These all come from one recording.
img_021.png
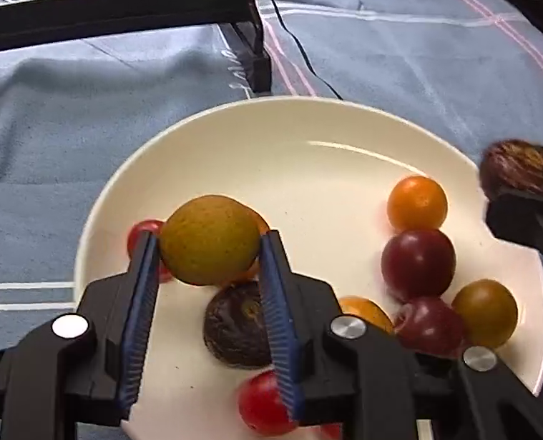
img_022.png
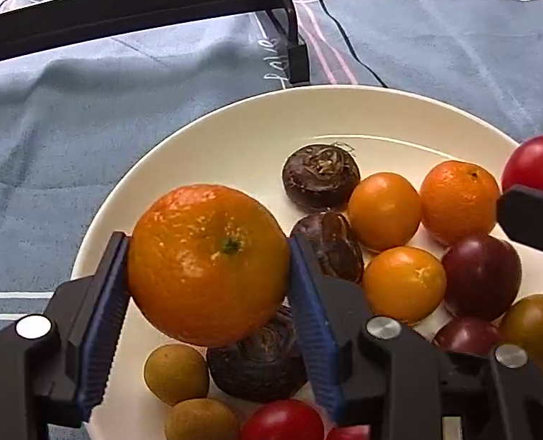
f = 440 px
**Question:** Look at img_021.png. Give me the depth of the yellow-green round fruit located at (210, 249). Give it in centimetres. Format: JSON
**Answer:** {"value_cm": 11.2}

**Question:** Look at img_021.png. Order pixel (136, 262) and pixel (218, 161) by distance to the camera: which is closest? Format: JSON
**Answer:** {"value": "pixel (136, 262)"}

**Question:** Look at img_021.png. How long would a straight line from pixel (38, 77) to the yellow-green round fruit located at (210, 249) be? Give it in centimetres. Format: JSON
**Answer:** {"value_cm": 29.2}

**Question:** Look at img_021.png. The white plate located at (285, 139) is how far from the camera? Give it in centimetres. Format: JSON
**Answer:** {"value_cm": 28.5}

